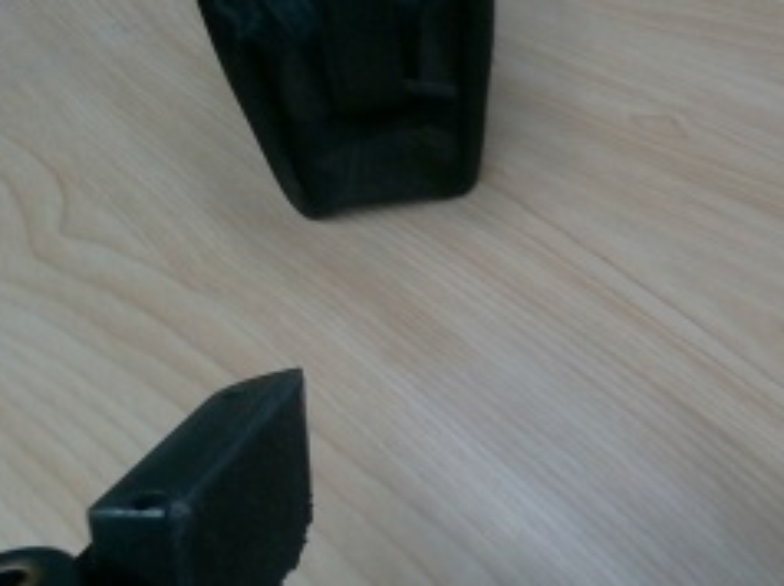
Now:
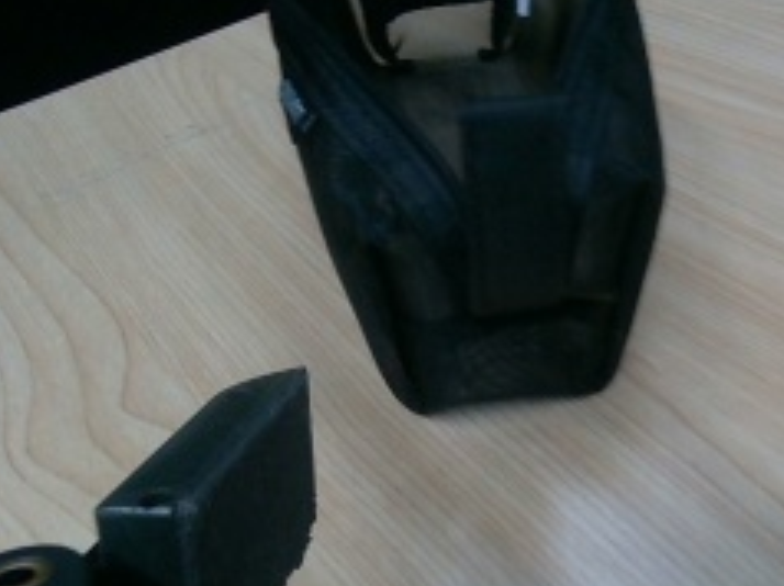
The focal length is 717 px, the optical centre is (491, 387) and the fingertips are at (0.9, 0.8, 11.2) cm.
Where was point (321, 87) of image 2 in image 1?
out of view
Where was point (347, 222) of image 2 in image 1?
[227, 30]
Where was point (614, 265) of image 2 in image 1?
[453, 59]
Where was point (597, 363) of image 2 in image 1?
[457, 166]
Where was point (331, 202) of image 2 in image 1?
[214, 19]
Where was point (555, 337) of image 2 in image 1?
[417, 141]
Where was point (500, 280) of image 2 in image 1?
[354, 71]
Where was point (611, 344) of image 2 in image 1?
[466, 149]
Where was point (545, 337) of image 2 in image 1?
[408, 141]
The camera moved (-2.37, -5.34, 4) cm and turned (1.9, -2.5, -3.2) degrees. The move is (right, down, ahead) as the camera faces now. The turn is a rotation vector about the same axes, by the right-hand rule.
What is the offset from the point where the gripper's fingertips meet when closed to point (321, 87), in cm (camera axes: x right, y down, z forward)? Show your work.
Match in image 1: out of view, so can't triangulate
Depth by eye ~ 15.0 cm
Right of the camera = (x - centre x) * depth / focal length = (321 - 491) * 15.0 / 717 = -3.6 cm
Down from the camera = (y - centre y) * depth / focal length = (87 - 387) * 15.0 / 717 = -6.3 cm
Offset = (right, down, depth) - fingertips = (-3.6, -6.3, 15.0) - (0.9, 0.8, 11.2) = (-4.5, -7.1, 3.8) cm
Is that point where the fingertips would close? no
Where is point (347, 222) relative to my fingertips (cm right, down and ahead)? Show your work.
Match in image 1: (227, 30)
Lens distortion: small
Corrected for the turn = (227, 30) rotated by (-1.9, 2.5, 3.2) degrees = (285, 51)
Disparity in y = 51 - 222 = -171 px
Pixels from centre = 51 - 387 = -336 px
Depth = (focal length * move down - pixels from centre * move ahead) / disparity = (717 * (-5.34) - (-336) * 4) / (-171) = (-3828.78 - (-1344)) / (-171) = -2484.78 / (-171) = 14.5 cm
Right of the camera = (x - centre x) * depth / focal length = (347 - 491) * 14.5 / 717 = -2.9 cm
Down from the camera = (y - centre y) * depth / focal length = (222 - 387) * 14.5 / 717 = -3.3 cm
Offset = (right, down, depth) - fingertips = (-2.9, -3.3, 14.5) - (0.9, 0.8, 11.2) = (-3.8, -4.1, 3.3) cm
Is that point where the fingertips would close? no
